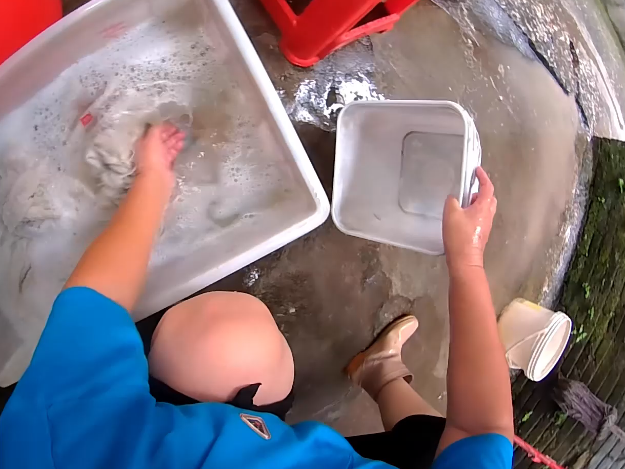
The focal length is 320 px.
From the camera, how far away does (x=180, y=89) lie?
43.1 centimetres

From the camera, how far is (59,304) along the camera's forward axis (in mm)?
243

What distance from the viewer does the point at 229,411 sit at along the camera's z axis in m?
0.230

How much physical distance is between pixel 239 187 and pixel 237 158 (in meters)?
0.049

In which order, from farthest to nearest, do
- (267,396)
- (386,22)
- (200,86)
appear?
(386,22), (200,86), (267,396)

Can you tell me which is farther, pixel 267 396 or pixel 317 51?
pixel 317 51

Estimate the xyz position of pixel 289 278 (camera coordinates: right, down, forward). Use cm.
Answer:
(-4.6, 9.2, 66.1)

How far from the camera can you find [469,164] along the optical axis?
39.1 centimetres

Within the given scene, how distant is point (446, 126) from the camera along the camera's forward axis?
60.6 centimetres

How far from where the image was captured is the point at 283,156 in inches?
17.50

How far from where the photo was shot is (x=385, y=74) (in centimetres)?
63.6

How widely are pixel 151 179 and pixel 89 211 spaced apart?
0.155m

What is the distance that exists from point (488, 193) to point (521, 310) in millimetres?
910

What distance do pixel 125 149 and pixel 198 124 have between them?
0.423ft

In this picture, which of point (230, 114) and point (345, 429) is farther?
point (345, 429)

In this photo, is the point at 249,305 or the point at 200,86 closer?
the point at 249,305

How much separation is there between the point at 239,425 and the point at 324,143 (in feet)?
1.732

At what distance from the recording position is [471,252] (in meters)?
0.366

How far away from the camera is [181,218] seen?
0.495 meters

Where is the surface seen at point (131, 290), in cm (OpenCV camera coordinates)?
(-21.8, 7.2, 33.6)

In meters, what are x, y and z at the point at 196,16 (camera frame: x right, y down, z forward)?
(-0.177, -0.361, 0.403)

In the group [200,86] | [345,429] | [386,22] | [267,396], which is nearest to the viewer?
[267,396]

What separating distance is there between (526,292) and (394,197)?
0.868 m
